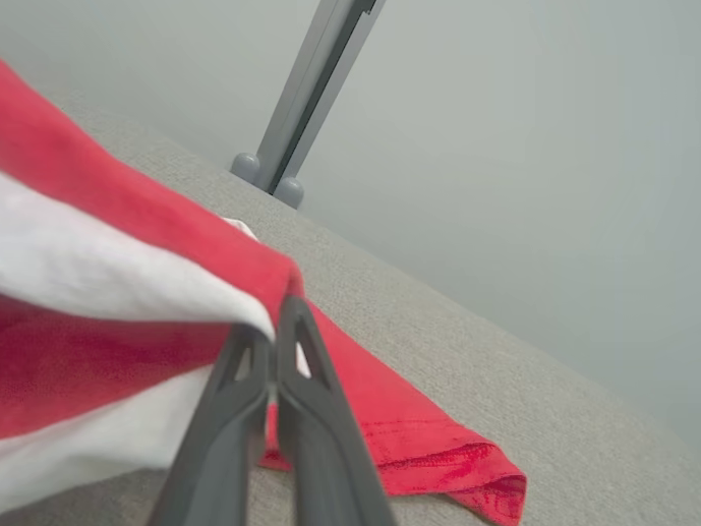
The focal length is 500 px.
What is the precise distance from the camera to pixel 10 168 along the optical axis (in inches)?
3.77

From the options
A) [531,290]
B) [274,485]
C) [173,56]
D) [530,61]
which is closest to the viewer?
[274,485]

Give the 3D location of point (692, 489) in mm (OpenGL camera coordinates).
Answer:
(228, -153, -371)

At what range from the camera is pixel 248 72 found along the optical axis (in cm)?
64.3

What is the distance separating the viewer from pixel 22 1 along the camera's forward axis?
63.9 centimetres

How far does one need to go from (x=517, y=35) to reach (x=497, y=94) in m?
0.063

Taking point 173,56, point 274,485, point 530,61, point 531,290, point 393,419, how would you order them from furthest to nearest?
point 531,290
point 173,56
point 530,61
point 393,419
point 274,485

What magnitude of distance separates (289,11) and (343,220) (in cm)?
27.6

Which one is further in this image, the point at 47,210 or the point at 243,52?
the point at 243,52

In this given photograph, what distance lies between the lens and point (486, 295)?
0.734 m

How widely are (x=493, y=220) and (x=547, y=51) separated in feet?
0.665

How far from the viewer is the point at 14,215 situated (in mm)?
91

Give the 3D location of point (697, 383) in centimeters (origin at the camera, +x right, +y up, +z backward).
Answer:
(45.5, -15.9, -73.8)

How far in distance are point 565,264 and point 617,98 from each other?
20.6 centimetres

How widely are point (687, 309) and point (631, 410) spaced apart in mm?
334

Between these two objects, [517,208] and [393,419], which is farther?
[517,208]

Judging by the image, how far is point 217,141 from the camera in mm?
698

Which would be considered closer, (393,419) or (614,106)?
(393,419)

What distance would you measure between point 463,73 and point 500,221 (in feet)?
0.625

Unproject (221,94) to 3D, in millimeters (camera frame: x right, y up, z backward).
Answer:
(-175, 231, -662)

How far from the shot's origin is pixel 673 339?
714 millimetres

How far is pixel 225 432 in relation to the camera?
0.069 m

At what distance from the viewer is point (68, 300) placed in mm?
90
